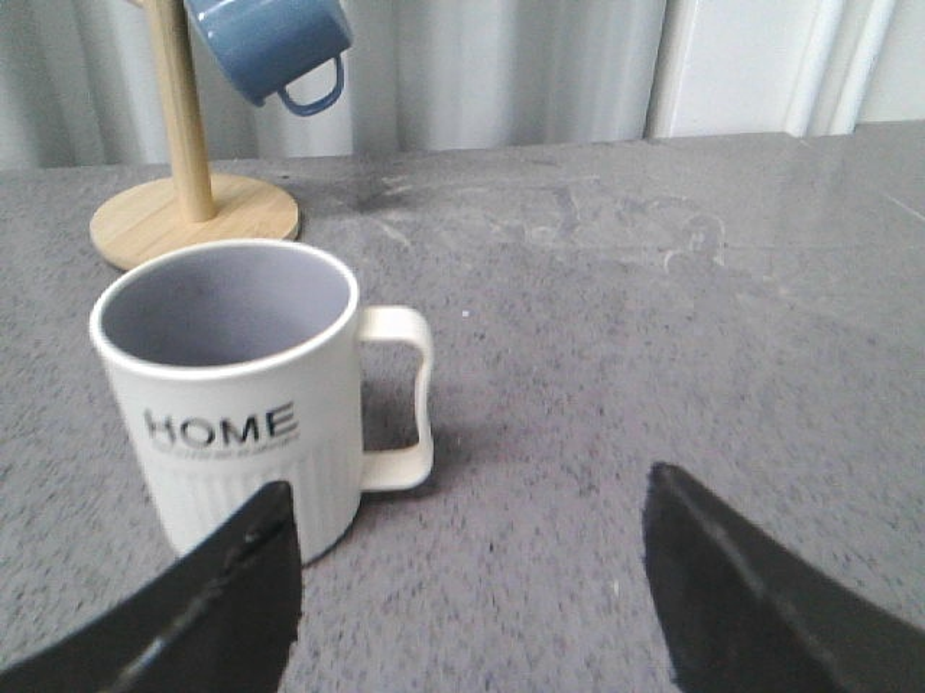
Compute the distance along the gripper's forward axis from the finger tips to the cup at column 226, row 340. (in centimeters) Number only.
15.1
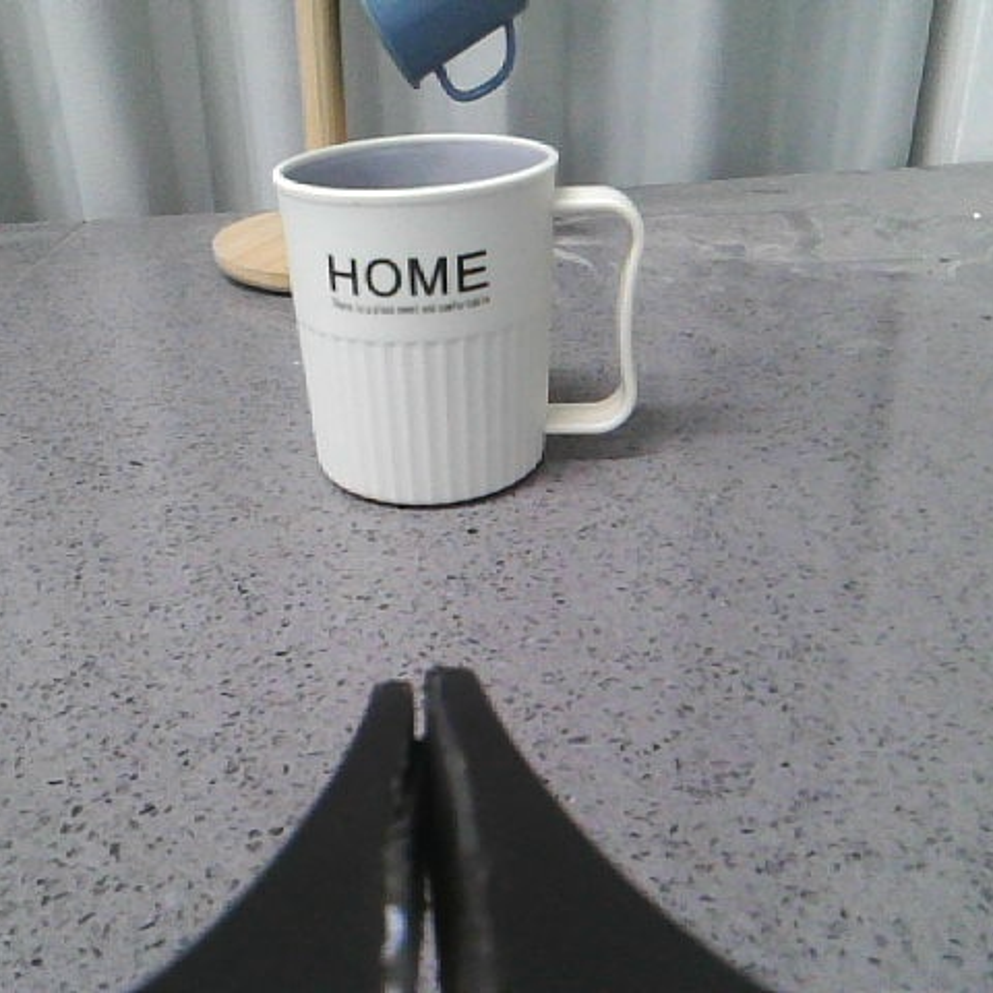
Compute the distance along the gripper's forward axis from the finger tips to the cup at column 416, row 232. (in centimeters) Number only.
16.1
